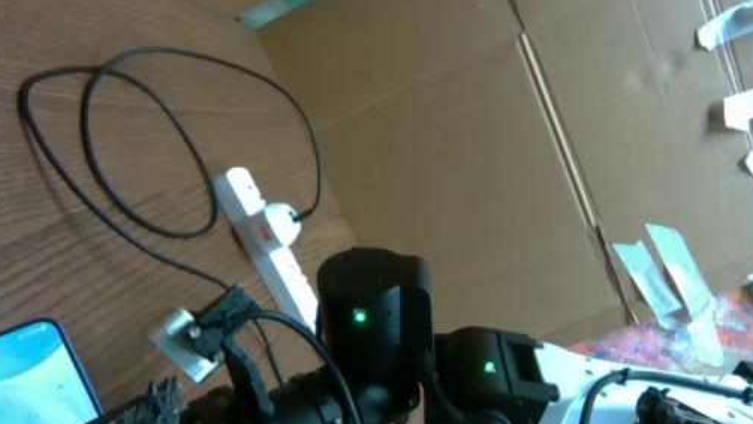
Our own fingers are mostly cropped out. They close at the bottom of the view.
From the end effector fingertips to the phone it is 282 mm.
